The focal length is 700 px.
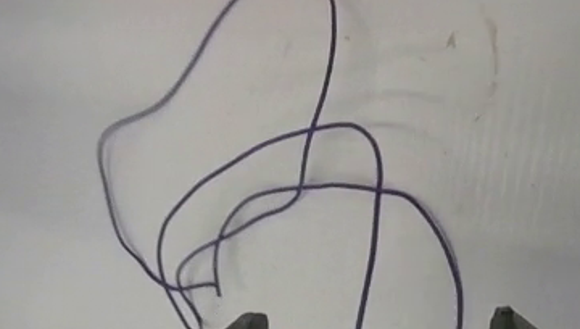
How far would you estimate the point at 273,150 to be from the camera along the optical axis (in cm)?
30.9

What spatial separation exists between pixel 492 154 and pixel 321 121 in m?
0.079

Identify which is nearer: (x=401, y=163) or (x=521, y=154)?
(x=521, y=154)

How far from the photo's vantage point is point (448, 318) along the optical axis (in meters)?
0.250

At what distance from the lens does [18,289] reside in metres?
0.451

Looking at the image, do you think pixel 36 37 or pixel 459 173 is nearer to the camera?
pixel 459 173

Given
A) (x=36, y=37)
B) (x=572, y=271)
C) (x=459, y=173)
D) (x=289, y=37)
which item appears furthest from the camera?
(x=36, y=37)

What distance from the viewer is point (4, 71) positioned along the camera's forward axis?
454mm

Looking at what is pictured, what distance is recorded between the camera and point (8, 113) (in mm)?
452

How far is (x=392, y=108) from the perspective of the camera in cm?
26.8

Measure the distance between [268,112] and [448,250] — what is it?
107mm

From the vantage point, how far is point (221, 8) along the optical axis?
330 mm

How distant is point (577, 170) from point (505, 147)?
0.027 meters

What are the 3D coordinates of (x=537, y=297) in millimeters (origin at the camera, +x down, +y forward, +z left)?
(46, 227, -85)

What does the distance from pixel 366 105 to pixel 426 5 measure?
4.5 cm

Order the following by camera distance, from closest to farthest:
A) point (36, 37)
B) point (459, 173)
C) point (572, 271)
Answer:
point (572, 271) → point (459, 173) → point (36, 37)

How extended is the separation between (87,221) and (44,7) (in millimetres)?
126

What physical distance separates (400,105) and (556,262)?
0.085m

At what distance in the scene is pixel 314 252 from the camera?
0.293m

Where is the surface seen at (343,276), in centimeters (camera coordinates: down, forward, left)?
(4.6, 28.3, -2.2)

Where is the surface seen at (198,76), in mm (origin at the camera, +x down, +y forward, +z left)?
(-41, 340, 42)

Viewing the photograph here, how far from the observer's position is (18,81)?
0.444 metres
